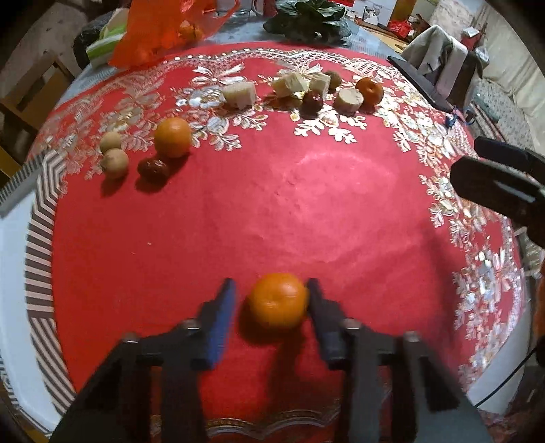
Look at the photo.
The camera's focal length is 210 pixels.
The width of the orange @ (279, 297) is 3.2 centimeters.
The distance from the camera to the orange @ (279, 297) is 10.2 centimeters.
